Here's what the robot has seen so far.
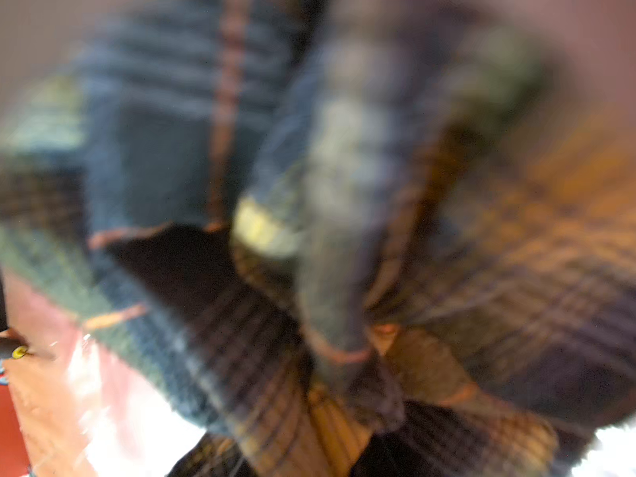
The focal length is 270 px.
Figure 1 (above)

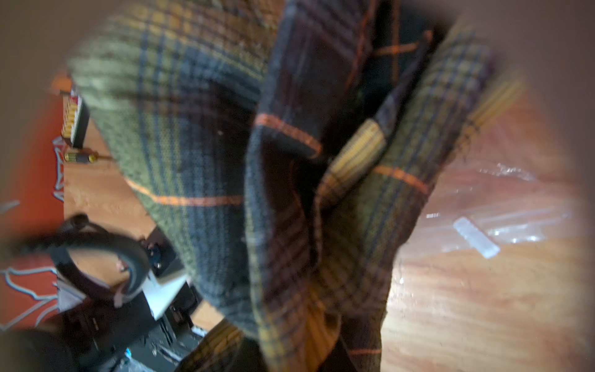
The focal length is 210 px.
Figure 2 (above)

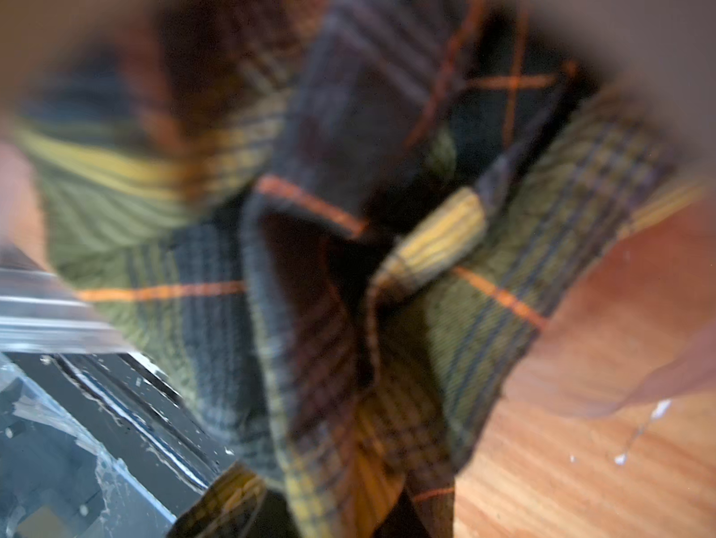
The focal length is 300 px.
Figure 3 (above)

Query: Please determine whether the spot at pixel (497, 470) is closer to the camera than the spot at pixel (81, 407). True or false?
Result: true
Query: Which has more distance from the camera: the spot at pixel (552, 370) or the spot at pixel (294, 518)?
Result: spot at pixel (552, 370)
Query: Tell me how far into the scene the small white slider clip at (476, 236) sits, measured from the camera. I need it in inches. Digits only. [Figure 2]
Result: 7.9
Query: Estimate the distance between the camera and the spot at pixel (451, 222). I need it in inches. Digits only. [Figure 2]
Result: 8.3
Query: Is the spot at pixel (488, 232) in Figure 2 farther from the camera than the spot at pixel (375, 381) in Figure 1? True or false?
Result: true
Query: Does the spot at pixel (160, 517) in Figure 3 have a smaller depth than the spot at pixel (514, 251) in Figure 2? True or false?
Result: false
